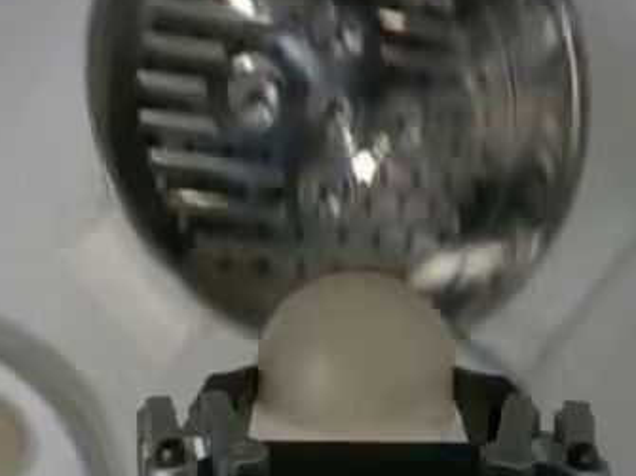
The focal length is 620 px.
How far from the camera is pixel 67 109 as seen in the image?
0.489 metres

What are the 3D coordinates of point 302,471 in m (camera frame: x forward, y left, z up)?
(0.151, 0.004, -0.057)

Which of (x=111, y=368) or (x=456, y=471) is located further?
(x=111, y=368)

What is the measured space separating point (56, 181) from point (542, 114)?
366 mm

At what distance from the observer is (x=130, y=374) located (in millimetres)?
512

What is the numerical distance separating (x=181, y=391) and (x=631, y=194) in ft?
1.619

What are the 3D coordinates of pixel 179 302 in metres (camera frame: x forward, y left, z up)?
(0.520, 0.116, -0.054)

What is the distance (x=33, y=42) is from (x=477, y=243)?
0.371 metres

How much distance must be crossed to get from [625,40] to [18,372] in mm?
651

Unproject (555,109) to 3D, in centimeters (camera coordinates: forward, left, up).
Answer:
(40.8, -15.7, 8.5)

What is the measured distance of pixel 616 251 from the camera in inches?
25.39

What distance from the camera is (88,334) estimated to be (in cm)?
50.2

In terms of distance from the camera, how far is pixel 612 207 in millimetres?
642

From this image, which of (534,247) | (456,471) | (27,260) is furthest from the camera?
(27,260)

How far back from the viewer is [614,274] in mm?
646

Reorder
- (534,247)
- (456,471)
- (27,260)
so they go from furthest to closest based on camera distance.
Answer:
(27,260)
(534,247)
(456,471)

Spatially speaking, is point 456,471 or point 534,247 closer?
point 456,471

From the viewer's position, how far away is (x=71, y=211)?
49.3 centimetres

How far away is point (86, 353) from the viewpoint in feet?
1.646

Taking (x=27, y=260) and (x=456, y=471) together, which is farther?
(x=27, y=260)

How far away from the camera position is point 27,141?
1.581 ft

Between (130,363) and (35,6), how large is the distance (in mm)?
291

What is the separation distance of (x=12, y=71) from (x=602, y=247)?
0.572 meters
